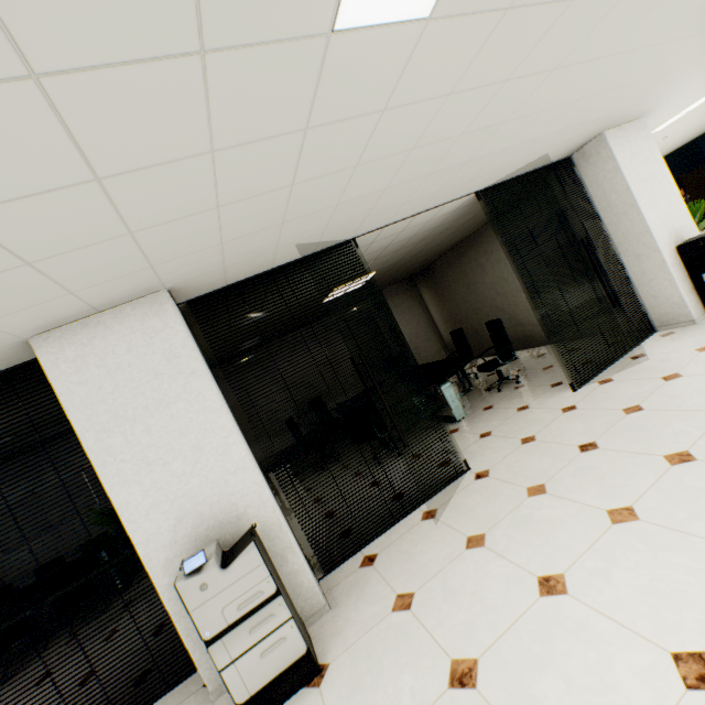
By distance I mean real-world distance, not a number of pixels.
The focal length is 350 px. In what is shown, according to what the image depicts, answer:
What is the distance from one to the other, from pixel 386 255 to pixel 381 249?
556mm

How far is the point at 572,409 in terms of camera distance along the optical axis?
14.1 feet

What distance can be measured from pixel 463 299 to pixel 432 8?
333 inches

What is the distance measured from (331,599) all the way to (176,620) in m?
1.22

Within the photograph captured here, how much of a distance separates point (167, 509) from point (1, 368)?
1.80 meters

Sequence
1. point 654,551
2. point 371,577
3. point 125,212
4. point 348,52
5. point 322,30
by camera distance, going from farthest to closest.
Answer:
point 371,577
point 654,551
point 125,212
point 348,52
point 322,30

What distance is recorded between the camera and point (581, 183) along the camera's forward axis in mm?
5453

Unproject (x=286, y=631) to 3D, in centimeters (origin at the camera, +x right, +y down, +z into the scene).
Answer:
(-44, 189, 239)

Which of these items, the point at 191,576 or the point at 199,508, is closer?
the point at 191,576

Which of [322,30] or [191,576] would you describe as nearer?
[322,30]

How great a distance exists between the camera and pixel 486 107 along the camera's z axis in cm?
257

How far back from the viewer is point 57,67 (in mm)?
1038

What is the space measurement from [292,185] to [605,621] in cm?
307

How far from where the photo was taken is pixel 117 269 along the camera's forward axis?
2262mm

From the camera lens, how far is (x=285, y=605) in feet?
7.91

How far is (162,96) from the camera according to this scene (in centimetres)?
128

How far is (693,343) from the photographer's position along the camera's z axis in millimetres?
4441

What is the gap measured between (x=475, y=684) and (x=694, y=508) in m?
1.74

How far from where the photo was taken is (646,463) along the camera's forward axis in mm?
2816

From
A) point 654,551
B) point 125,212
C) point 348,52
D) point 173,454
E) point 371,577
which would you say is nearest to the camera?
point 348,52

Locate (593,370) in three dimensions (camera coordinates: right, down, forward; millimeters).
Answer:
(3417, 258, 5004)

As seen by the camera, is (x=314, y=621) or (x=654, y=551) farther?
(x=314, y=621)

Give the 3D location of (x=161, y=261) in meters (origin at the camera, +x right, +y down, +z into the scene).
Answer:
(-1.32, -0.63, 2.44)
